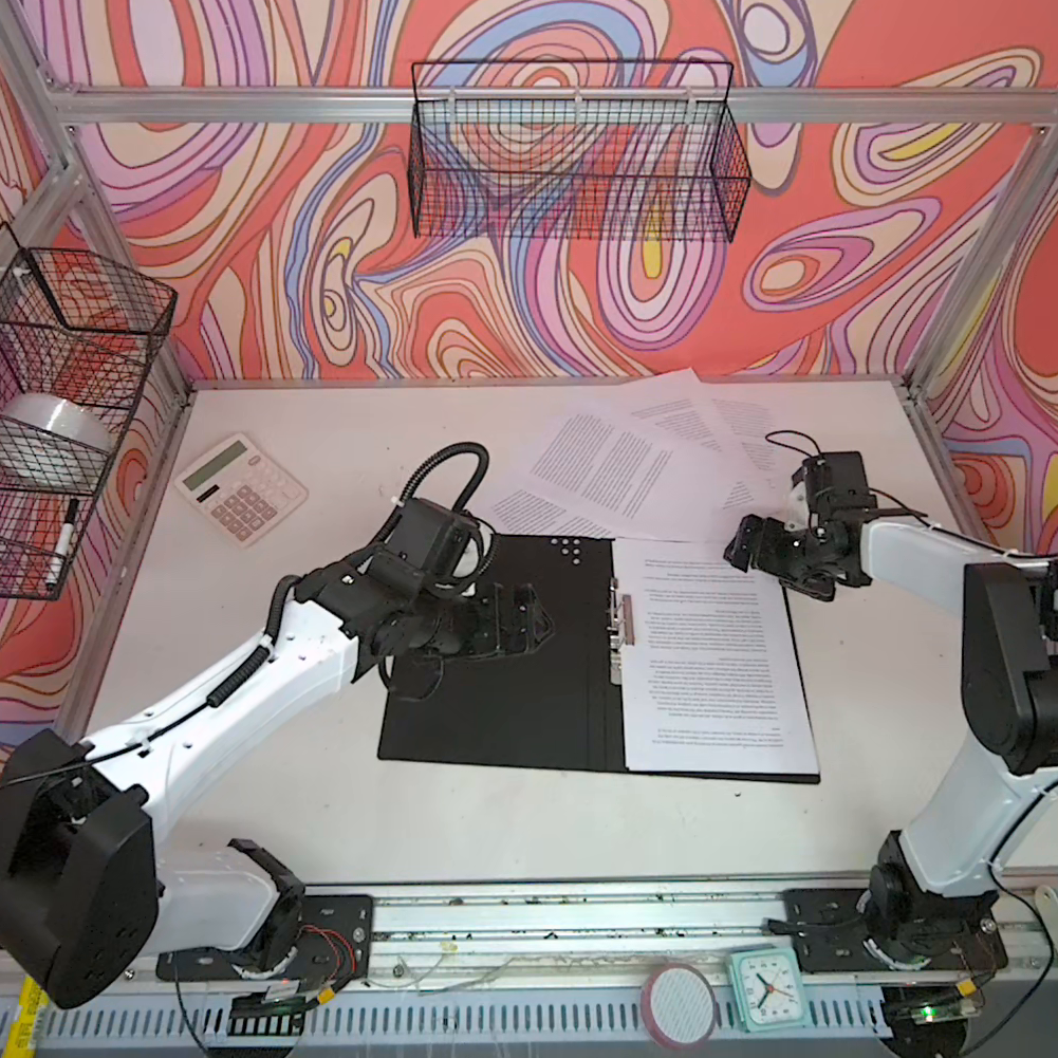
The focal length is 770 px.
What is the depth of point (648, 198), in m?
1.04
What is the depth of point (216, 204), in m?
1.03
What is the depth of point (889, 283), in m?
1.16
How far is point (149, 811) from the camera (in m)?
0.42
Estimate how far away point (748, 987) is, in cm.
70.3
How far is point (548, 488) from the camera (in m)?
1.11
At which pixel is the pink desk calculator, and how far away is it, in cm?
(237, 483), 107.9 cm
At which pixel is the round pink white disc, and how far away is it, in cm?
(681, 1005), 67.9 cm
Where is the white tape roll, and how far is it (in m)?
(55, 423), 0.750 m
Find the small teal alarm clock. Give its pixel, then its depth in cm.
(768, 987), 70.5 cm
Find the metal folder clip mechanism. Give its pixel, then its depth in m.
(622, 605), 0.968 m
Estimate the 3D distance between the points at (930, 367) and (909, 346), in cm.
4.7
